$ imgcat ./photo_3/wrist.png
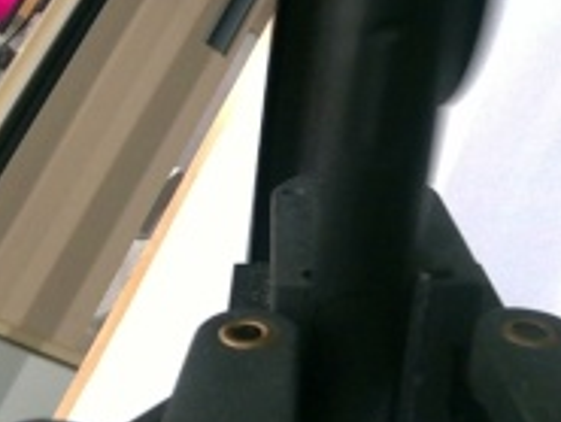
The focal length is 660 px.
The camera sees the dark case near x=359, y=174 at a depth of 70 mm.
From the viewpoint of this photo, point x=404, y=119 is 68 mm away.
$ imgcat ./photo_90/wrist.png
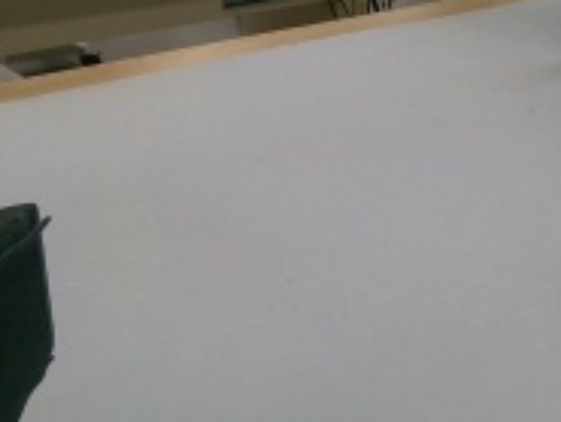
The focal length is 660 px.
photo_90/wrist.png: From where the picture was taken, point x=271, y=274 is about 254 mm away.
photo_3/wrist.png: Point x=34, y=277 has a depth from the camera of 1433 mm.
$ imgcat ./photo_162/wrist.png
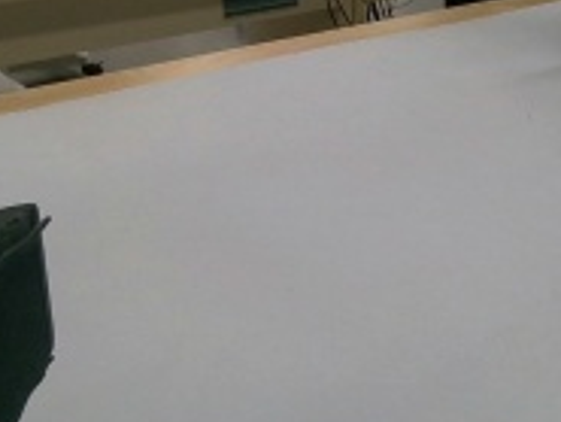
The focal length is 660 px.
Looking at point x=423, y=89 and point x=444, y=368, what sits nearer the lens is point x=444, y=368.
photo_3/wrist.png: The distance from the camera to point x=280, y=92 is 105 mm.
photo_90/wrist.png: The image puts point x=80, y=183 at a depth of 316 mm.
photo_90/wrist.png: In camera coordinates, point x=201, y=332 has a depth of 227 mm.
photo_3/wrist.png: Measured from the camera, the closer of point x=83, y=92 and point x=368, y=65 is point x=368, y=65.
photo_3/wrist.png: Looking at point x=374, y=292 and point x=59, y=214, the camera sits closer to point x=374, y=292.
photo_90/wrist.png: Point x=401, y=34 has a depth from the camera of 506 mm.
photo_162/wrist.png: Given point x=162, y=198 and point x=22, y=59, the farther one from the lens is point x=22, y=59.
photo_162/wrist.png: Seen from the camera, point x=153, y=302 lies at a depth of 248 mm.
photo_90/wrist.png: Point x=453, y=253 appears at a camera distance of 264 mm.
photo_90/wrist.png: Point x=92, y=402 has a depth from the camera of 201 mm.
